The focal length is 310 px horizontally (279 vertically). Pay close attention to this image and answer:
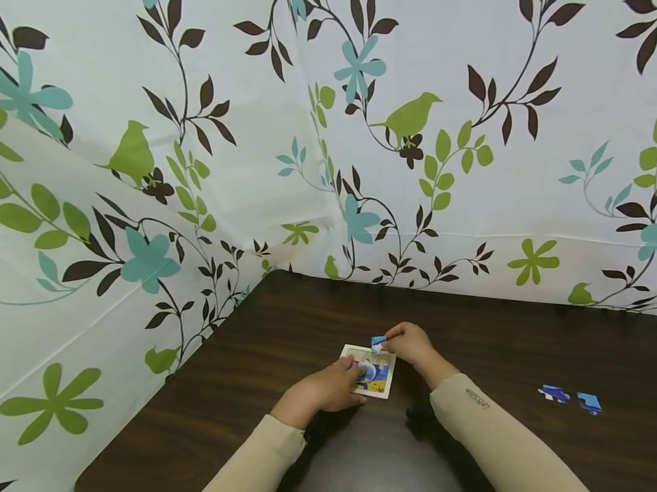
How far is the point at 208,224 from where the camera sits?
58.5 cm

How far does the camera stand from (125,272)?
49.2 cm

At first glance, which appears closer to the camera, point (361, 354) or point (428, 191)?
point (428, 191)

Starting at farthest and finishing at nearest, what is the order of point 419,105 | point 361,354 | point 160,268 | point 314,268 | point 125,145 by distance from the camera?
point 314,268 → point 361,354 → point 160,268 → point 419,105 → point 125,145

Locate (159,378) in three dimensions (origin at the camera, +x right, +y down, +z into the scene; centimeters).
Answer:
(-30.1, 26.6, 60.7)

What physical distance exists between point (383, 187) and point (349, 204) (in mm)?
78

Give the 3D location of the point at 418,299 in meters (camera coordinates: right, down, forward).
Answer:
(0.235, 0.153, 0.794)

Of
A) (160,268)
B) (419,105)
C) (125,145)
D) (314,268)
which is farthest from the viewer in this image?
(314,268)

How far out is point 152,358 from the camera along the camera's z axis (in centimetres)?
57.8

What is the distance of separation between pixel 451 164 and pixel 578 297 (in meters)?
0.464

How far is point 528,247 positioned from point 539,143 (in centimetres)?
23.2

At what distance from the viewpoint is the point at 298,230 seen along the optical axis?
77.4 cm

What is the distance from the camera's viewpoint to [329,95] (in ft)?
1.672

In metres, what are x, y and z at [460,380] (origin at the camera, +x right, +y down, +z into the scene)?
(0.187, 0.213, 0.425)

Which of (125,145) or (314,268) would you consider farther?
(314,268)

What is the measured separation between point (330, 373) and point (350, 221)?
32.0 cm

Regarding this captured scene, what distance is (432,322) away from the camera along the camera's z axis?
0.712 meters

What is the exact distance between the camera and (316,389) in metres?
0.458

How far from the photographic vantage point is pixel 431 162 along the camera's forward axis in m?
0.528

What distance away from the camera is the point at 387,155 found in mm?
540

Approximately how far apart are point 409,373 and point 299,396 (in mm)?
248

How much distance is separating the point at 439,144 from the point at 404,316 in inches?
17.56

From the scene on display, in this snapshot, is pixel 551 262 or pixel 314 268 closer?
pixel 551 262
